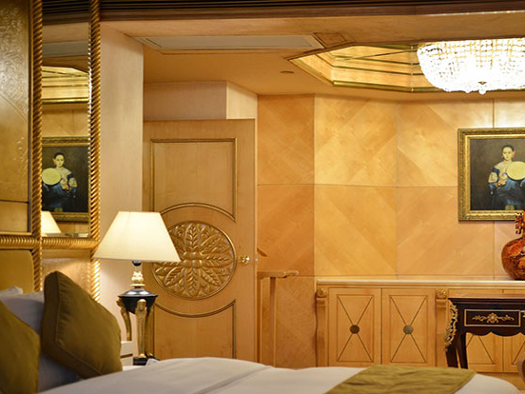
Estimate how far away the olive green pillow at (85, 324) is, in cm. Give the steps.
Endpoints: (80, 286), (81, 378)
Real span ≈ 35.7 cm
Span in the image = sqrt((81 - 80)^2 + (378 - 286)^2) = 92 px
Focal length ≈ 990 px
Depth = focal length * real span / span in the image = 990 * 35.7 / 92 = 384.2 cm
